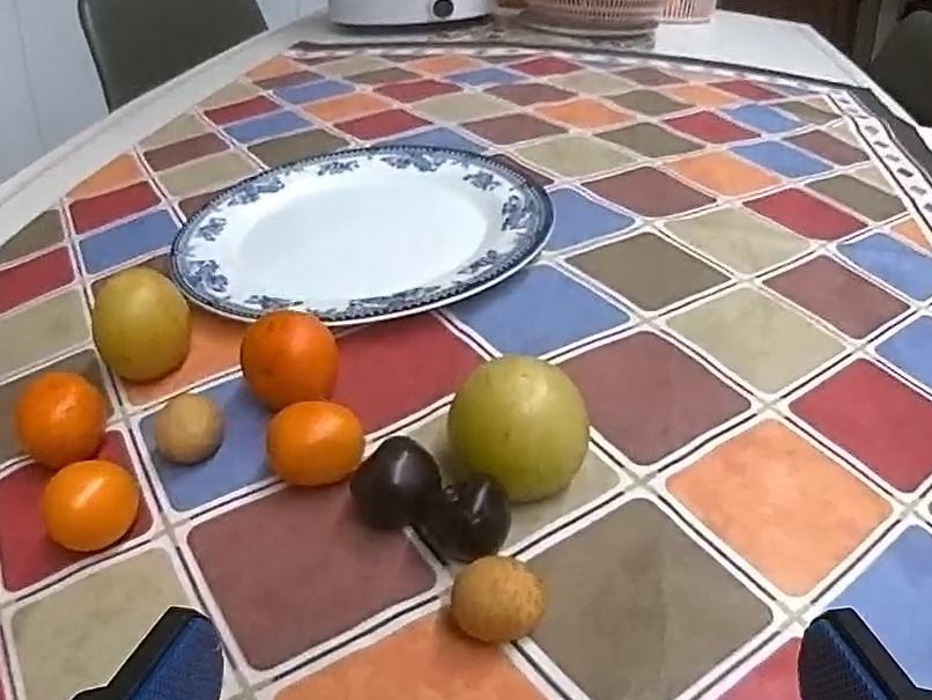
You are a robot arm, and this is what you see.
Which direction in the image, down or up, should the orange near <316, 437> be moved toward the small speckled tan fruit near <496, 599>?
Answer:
down
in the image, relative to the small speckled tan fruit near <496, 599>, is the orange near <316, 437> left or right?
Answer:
left
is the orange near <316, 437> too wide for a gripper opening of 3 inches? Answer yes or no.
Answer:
no
